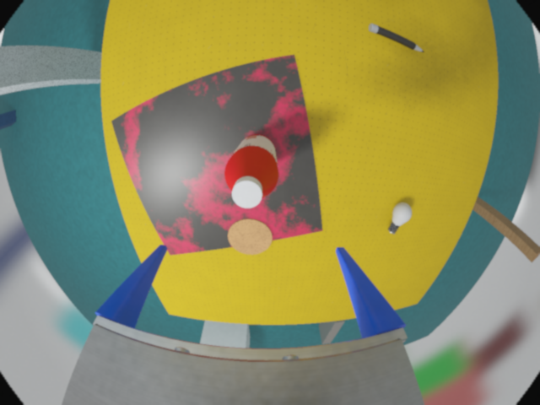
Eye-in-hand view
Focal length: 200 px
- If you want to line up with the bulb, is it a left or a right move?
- right
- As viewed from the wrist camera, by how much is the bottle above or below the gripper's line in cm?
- up by 0.5 cm
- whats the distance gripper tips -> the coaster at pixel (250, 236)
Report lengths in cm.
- 35.6 cm
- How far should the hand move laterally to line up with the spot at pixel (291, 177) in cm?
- right by 5.9 cm
